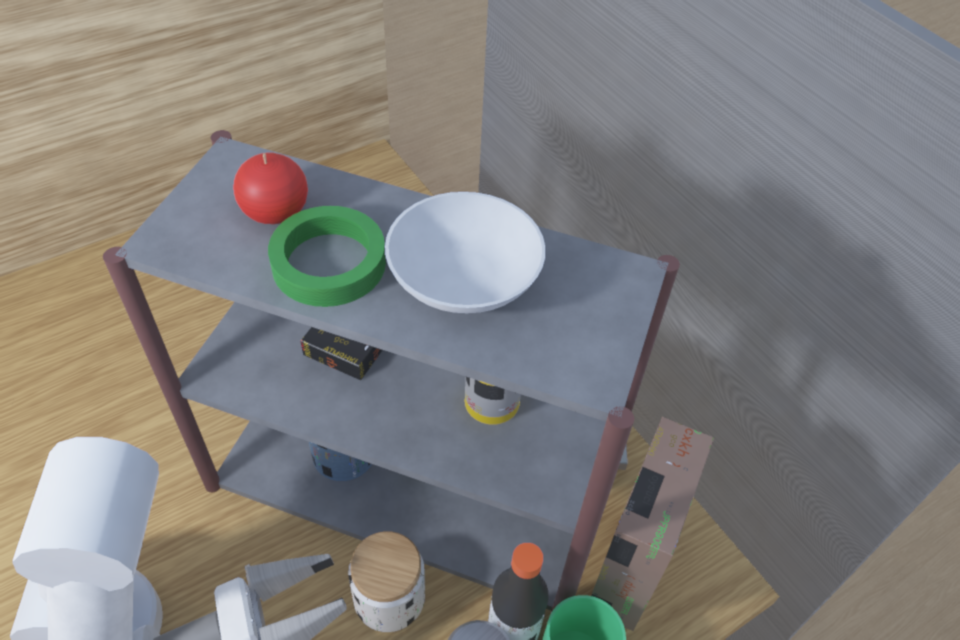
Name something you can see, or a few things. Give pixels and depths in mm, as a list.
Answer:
- bottle (520, 595): 863 mm
- box (652, 520): 871 mm

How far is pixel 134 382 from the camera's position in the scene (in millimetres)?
1216

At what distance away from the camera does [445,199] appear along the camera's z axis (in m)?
0.789

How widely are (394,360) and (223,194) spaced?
27.2cm

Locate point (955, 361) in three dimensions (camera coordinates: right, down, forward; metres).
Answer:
(0.546, 0.048, 0.970)

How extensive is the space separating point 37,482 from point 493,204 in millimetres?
748

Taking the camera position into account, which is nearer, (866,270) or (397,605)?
(397,605)

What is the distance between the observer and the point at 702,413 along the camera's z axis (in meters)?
1.463

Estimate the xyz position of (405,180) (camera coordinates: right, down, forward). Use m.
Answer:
(-0.133, -0.249, 1.511)

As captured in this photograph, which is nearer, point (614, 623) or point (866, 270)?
point (614, 623)

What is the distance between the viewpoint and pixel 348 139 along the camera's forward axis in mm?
1534

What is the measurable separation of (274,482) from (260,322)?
9.27 inches

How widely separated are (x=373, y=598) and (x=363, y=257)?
0.393 meters

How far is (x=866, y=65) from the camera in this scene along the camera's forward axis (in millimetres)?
914

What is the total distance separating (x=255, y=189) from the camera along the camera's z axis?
76.2 cm

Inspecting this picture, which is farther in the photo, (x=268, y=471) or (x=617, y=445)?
(x=268, y=471)

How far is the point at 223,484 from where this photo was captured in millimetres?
1106

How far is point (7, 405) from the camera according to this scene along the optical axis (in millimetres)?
1183
